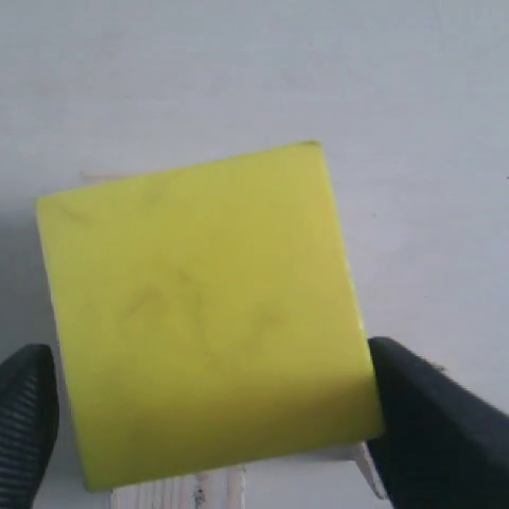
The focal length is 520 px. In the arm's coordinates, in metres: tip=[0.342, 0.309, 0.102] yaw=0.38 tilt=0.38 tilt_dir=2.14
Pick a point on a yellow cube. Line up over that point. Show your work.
Yellow cube: at (214, 349)
Going straight down, the gripper lands at: (208, 380)
Error right in the picture ~ 0.002 m
Error up in the picture ~ 0.011 m
Picture right, in the arm's axes = (cos(yaw), sin(yaw)) = (cos(0.38), sin(0.38)) = (0.929, 0.371)
Picture up, in the arm's axes = (-sin(yaw), cos(yaw)) = (-0.371, 0.929)
Move = error right * picture right + error up * picture up = 0.002 * (0.929, 0.371) + 0.011 * (-0.371, 0.929) = (-0.002, 0.011) m
Goal = tip + move = (0.342, 0.309) + (-0.002, 0.011) = (0.340, 0.320) m
Distance to move = sqrt((-0.002)**2 + 0.011**2) = 0.011 m
Already lined up (within 0.02 m)? 0.011 < 0.02, so yes
